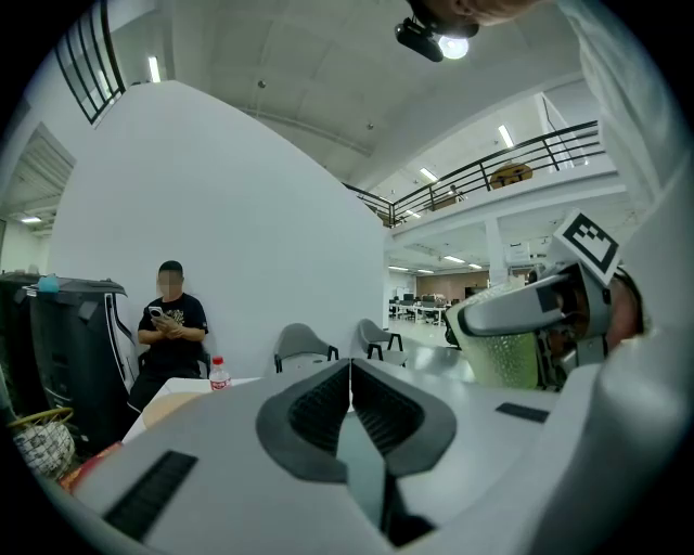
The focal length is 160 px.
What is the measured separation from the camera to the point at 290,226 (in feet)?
4.647

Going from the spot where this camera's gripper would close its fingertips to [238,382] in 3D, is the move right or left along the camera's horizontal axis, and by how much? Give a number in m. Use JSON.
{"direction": "left", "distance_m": 0.408}

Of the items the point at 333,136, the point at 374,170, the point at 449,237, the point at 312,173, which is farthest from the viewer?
the point at 374,170

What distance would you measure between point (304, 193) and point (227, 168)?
0.769 metres

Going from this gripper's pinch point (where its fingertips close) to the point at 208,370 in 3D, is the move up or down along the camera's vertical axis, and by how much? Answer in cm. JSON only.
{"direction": "down", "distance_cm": 57.1}

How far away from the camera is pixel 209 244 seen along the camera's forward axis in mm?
1054

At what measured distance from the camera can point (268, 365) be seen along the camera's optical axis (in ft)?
4.055

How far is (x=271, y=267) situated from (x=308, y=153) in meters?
5.637

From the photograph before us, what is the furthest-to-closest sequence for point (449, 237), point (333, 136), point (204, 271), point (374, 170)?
point (374, 170)
point (333, 136)
point (449, 237)
point (204, 271)

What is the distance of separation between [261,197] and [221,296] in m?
0.911

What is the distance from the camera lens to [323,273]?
157.2 cm

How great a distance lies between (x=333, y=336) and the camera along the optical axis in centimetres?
158.6

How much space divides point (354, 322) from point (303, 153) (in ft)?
6.385

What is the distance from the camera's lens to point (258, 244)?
1.266 meters

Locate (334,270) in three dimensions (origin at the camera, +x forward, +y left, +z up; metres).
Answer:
(1.638, 0.130, 0.091)

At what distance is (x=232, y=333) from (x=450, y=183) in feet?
16.114

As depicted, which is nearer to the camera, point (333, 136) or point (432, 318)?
point (333, 136)

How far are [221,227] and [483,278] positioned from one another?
8.712m

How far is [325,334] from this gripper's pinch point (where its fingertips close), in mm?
1530

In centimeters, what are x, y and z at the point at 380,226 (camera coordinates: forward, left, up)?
(202.1, -41.8, 68.7)

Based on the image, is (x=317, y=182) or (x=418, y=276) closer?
(x=317, y=182)

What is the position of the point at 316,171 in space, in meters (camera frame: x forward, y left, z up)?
(1.583, 0.341, 1.176)

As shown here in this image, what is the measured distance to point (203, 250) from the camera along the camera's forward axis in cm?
102.7

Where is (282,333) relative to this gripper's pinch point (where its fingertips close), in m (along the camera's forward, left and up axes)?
(1.182, 0.554, -0.401)

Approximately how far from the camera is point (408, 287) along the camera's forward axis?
6.940 meters

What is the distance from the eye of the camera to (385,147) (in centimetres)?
436.9
